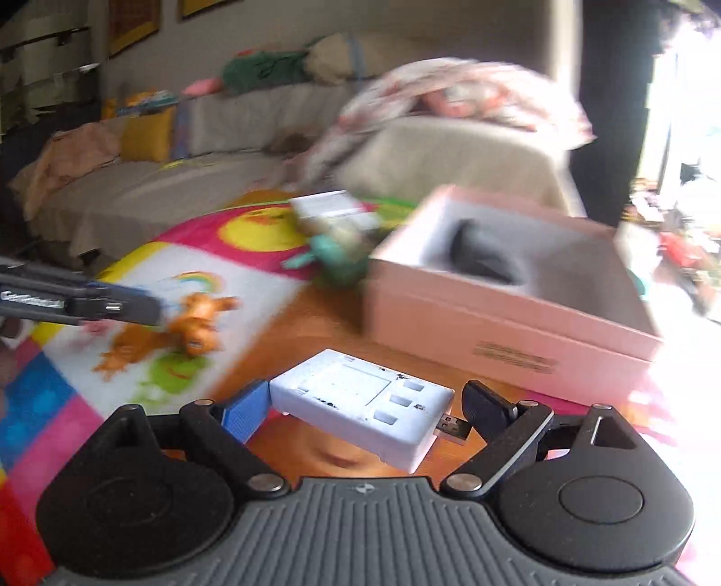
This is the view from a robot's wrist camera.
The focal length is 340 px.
How big is the depth gap between the point at (238, 162) and the point at (485, 167)? Answer: By about 55.7 centimetres.
Going by depth from the camera, is the point at (435, 186) the nearer one relative to the point at (317, 50)? Answer yes or no. Answer: Yes
Pick the nearer of the point at (471, 135) and the point at (179, 258). Answer: Going with the point at (179, 258).
